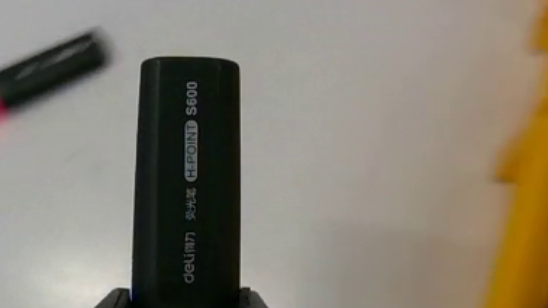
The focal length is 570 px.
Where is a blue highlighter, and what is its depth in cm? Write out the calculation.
Position in the image: (186, 207)
Edges: (131, 269), (240, 273)
Apparent size = sqrt((240 - 131)**2 + (273 - 269)**2) = 109 px
True size ~ 2.6 cm
Depth = focal length * true size / apparent size = 570 * 2.6 / 109 = 13.6 cm
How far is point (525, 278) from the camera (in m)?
0.199
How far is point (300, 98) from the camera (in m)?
0.310
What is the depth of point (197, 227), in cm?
13.6
